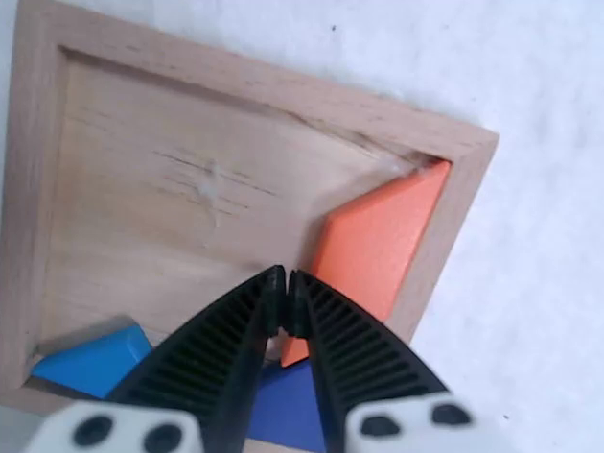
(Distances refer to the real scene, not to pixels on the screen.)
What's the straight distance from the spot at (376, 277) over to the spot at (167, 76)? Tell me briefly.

About 7.1 centimeters, straight-line.

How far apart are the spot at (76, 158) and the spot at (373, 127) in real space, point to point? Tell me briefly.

Just about 7.5 centimeters.

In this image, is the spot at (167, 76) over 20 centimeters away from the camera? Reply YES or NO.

NO

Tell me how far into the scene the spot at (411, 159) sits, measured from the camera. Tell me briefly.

About 10.9 centimeters from the camera.

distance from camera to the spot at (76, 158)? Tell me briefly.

Roughly 11.1 centimeters from the viewpoint.

